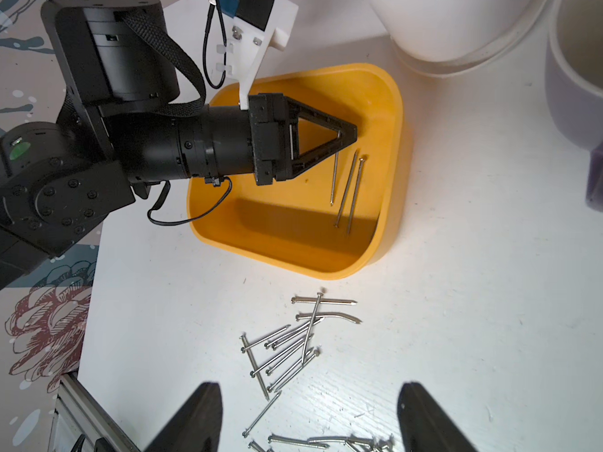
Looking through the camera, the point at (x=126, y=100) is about 20.0 centimeters away.
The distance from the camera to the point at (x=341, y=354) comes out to 29.5 centimeters.
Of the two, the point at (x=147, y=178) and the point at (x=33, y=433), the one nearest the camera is the point at (x=147, y=178).
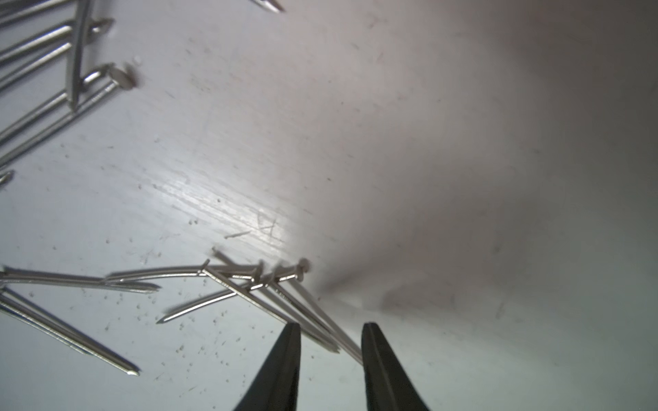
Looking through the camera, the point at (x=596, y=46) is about 7.5 centimeters away.
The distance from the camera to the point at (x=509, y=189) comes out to 9.0 centimeters.
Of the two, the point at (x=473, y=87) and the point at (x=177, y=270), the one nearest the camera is the point at (x=473, y=87).
